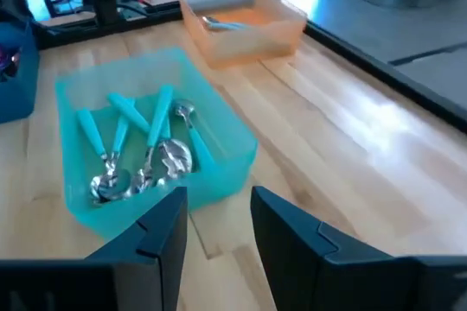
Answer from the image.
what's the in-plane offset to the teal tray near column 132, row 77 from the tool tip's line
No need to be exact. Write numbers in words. one hundred thirteen millimetres left; seventeen millimetres up
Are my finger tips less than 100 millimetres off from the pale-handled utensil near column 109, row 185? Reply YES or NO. NO
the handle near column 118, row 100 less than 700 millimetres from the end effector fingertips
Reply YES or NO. YES
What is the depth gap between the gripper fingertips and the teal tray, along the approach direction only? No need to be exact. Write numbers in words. three hundred forty-nine millimetres
